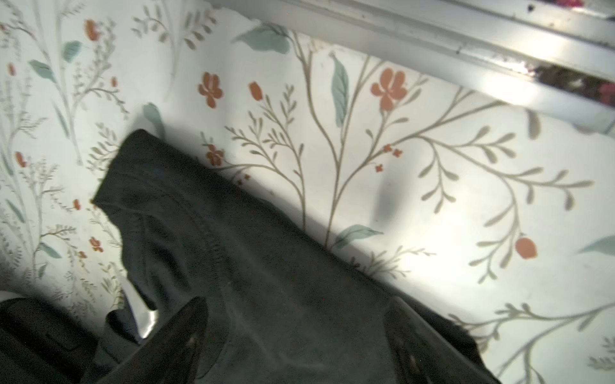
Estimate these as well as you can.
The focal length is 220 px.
Question: Which one is more distant from the lens: the black shirt seen at (282,282) or the metal frame rail seen at (466,66)?
Answer: The black shirt

Question: Tell me which of the spot at (345,146) and the spot at (166,280) sits nearer to the lens.
Answer: The spot at (345,146)

Question: please estimate depth for the spot at (417,206)
Report lengths in cm.
Answer: 10.7 cm

Question: For this image, determine the depth of the spot at (520,227). Report lengths in cm.
Answer: 9.6 cm

